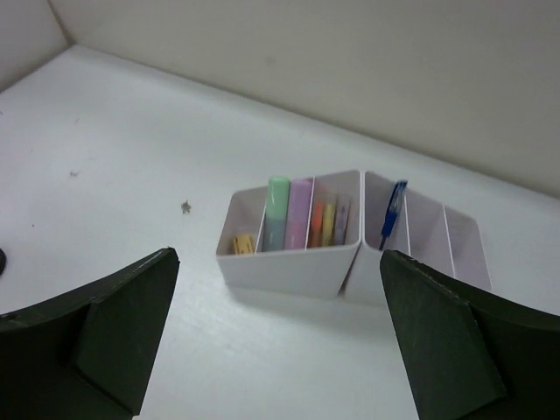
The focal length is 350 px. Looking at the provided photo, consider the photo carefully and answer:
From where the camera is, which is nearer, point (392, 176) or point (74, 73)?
point (392, 176)

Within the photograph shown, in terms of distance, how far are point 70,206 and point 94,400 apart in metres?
0.487

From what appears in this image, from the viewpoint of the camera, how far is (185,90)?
656 millimetres

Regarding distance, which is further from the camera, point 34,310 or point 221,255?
point 221,255

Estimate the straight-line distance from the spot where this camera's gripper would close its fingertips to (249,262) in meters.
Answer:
0.214

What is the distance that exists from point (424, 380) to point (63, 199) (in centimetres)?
54.2

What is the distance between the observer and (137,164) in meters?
0.545

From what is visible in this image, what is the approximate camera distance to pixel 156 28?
24.58 inches

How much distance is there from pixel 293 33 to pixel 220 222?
0.298 metres

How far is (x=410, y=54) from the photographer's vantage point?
453 millimetres

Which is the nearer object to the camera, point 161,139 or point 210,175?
point 210,175

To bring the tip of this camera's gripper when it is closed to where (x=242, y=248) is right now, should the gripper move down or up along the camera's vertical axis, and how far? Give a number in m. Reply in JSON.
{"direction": "down", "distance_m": 0.028}

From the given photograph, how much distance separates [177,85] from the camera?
0.667 metres

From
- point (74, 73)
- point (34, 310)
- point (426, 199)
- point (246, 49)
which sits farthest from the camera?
point (74, 73)

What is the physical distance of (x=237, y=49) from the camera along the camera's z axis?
0.575m

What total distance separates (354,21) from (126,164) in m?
0.397

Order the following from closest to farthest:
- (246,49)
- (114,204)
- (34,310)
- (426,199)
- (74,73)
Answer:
(34,310), (426,199), (114,204), (246,49), (74,73)

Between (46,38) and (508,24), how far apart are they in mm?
833

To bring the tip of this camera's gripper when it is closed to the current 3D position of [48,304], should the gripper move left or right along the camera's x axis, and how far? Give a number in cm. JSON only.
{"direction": "left", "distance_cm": 5.9}

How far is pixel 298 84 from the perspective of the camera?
57.1 centimetres

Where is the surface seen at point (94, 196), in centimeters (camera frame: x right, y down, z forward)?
(-26.9, -1.8, 50.7)

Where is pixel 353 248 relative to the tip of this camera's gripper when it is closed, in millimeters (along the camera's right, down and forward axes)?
(68, 15, 158)

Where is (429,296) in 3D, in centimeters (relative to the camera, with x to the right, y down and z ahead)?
(4.4, 2.6, 10.0)

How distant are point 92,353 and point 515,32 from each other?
492 mm

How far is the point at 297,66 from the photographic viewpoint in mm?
547

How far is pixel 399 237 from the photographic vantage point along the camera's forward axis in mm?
350

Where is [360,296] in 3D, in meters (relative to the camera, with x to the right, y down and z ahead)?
(0.095, 0.099, 0.388)
